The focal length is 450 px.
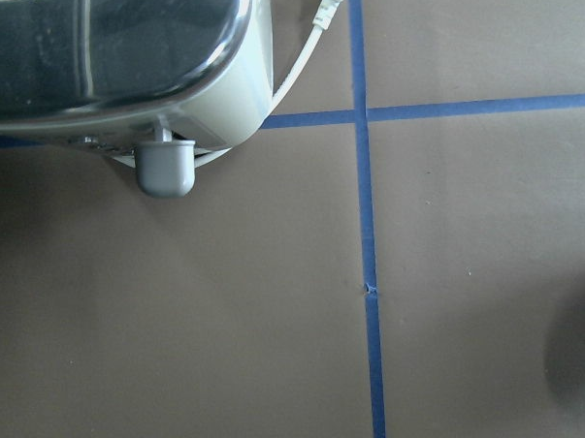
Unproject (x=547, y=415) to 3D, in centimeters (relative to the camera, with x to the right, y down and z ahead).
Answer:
(20.1, 15.5, 35.2)

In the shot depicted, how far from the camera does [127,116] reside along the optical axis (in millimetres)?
175

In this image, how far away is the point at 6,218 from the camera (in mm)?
348

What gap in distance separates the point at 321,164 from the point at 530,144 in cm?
16.0

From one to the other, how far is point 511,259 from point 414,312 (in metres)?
0.09

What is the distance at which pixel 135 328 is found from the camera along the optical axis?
35.1 centimetres

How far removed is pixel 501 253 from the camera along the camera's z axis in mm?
347

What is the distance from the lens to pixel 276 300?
350 millimetres

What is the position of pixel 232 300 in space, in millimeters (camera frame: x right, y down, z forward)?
(-47, 64, 350)

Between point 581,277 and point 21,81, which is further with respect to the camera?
point 581,277

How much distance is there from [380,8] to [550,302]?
0.856 ft

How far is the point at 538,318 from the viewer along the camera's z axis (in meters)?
0.35

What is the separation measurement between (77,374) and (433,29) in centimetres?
38.2

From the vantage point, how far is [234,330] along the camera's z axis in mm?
351

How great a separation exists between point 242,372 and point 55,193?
200mm

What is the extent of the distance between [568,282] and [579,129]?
0.387 ft

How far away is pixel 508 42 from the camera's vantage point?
34.1 centimetres

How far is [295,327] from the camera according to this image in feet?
1.15

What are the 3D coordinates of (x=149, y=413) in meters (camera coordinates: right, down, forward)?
(-0.112, 0.153, 0.354)

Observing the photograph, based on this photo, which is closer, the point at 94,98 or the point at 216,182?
the point at 94,98

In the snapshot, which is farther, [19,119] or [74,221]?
[74,221]
